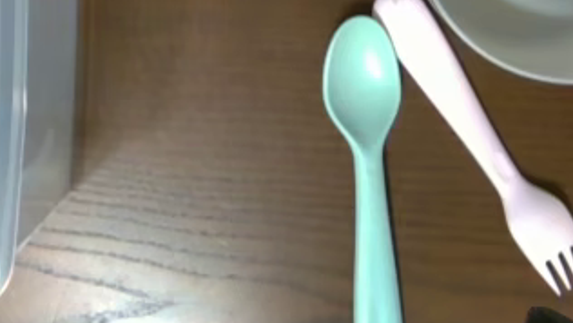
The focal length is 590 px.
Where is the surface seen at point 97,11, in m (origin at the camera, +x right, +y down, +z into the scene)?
(-0.085, -0.067, 0.253)

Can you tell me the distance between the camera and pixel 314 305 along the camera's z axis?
0.281 m

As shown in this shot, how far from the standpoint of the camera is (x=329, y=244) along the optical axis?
276 mm

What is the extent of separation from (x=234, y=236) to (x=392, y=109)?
91 mm

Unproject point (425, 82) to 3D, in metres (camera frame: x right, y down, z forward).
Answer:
(0.059, -0.034, 0.261)

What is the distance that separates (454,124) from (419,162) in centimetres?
2.2

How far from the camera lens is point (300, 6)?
0.256 metres

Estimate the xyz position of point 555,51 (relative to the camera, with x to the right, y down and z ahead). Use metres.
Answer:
(0.103, -0.043, 0.236)

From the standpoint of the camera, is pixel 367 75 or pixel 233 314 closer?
pixel 367 75

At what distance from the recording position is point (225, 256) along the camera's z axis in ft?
0.905

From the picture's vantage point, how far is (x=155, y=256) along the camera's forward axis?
27.4 centimetres

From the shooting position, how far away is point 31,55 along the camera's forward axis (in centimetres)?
25.5

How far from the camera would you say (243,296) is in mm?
280

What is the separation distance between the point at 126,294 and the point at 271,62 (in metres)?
0.129

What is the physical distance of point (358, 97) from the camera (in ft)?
0.851

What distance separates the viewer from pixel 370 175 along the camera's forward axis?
0.269m

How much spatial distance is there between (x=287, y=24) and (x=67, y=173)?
0.398 ft

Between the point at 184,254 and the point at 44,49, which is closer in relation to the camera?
the point at 44,49

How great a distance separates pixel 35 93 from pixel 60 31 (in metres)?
0.031

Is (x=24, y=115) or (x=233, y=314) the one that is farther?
(x=233, y=314)

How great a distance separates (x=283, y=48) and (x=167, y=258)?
0.364 feet
